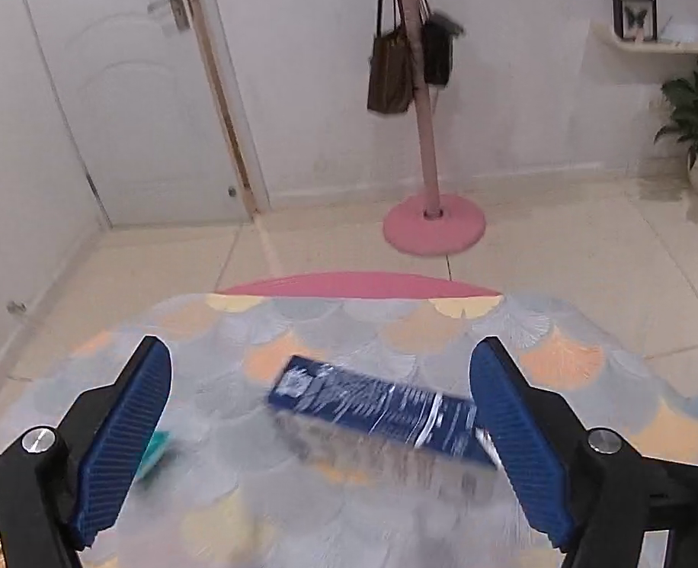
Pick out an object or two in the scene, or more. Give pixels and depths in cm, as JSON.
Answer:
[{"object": "counter", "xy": [325, 556], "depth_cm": 21.9}, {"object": "blue packet", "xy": [371, 408], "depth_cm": 22.6}]

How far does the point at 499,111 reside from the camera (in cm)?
154.5

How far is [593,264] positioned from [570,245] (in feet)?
0.385

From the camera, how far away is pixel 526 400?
0.090m

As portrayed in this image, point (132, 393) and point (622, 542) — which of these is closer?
point (622, 542)

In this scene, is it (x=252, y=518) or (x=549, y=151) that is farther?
(x=549, y=151)

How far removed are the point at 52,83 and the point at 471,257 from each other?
1768 mm

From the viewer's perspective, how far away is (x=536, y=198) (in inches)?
65.20

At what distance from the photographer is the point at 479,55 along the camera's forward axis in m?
1.415

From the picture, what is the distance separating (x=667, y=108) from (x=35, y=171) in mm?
2521

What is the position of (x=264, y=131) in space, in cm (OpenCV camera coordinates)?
(-31.4, -56.2, 165.6)

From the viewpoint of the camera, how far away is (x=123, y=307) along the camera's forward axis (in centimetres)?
157.4

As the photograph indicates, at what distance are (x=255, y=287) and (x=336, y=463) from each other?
7.21 inches

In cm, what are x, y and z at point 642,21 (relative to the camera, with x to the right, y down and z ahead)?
(107.8, -89.1, 124.2)

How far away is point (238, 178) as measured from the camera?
69.65 inches

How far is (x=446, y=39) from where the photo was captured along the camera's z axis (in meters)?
1.177

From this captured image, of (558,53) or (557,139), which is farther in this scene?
(557,139)

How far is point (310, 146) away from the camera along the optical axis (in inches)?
66.57
